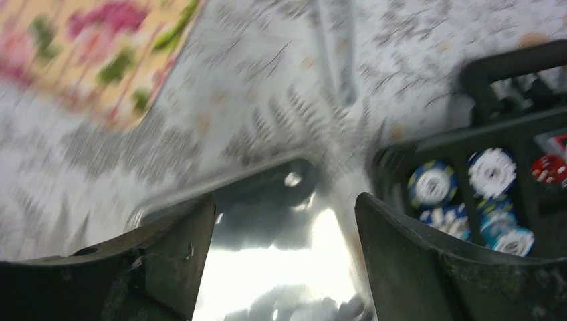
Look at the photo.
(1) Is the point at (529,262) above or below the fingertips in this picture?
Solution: Below
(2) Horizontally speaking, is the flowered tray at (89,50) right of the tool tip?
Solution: No
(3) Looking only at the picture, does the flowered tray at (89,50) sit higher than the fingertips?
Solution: Yes
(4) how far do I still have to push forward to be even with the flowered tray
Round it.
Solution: 15 centimeters
